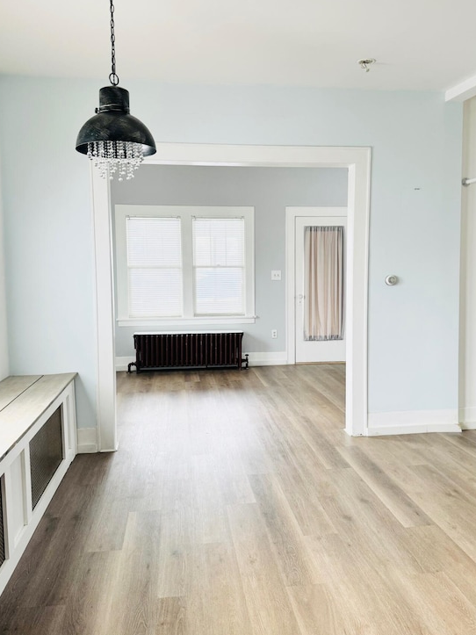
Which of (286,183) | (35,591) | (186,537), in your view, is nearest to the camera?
(35,591)

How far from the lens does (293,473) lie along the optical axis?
3.49 meters

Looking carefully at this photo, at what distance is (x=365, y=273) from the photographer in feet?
13.5

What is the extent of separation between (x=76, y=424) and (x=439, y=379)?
9.71ft

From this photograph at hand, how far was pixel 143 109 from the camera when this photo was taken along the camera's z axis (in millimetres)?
3787

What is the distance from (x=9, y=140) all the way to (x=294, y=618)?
350cm

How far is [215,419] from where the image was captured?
4731 mm

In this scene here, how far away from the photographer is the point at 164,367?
686 centimetres

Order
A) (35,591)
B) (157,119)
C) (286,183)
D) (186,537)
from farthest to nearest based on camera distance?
(286,183)
(157,119)
(186,537)
(35,591)

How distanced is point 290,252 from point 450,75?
3.66 meters

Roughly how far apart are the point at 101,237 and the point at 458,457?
10.1 feet

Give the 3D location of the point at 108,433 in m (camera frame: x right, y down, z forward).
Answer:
(-0.99, 0.89, 3.99)

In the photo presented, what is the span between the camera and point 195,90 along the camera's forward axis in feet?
12.6

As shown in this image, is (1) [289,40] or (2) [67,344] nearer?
(1) [289,40]

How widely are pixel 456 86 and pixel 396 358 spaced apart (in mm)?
2208

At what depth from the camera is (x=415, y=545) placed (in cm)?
258

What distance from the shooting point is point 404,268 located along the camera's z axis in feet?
13.7

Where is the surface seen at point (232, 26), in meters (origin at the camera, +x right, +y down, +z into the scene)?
(-0.03, -1.66, 2.88)

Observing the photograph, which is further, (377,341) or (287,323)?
(287,323)

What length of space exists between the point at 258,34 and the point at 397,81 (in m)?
1.36

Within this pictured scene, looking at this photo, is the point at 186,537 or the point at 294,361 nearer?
the point at 186,537

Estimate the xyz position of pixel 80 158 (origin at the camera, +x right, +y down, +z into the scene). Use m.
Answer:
(-1.15, -1.17, 3.76)

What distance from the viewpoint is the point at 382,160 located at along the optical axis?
13.3 feet
